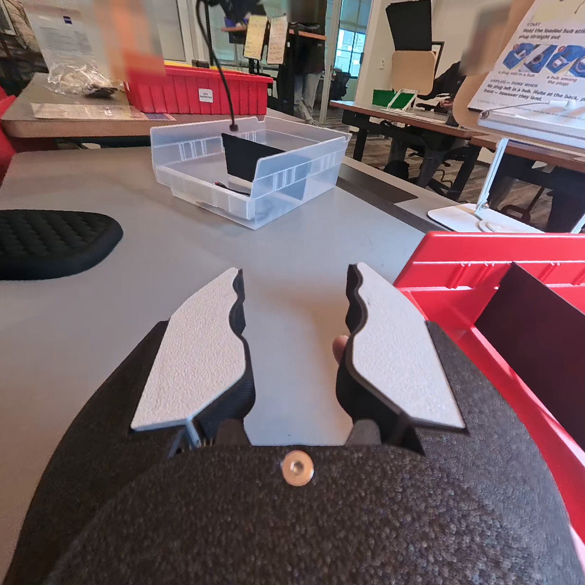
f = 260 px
The surface at <452, 12>: how much farther than the surface at <184, 211> (mm)? Depth difference is 3087mm.
The surface at <514, 125>: how much farther than the surface at <286, 429> (mm)? Depth difference is 162mm.
The surface at <5, 103>: how much farther than the surface at <466, 91> (mm)? Depth difference is 264mm.
Can you tell how far the surface at <22, 472> is from the camera (mm)? About 156mm from the camera.
Can you estimate how far the surface at <514, 125> is from the surface at <466, 91> (mm)? approx 113mm
Give the 3D distance separating the surface at <286, 429> and the surface at <184, 211>. (in mm) Roughly 368mm in a straight line.
Tell me the distance between the surface at <5, 103> and the surface at <452, 12>. (in mm) Roughly 5378mm.
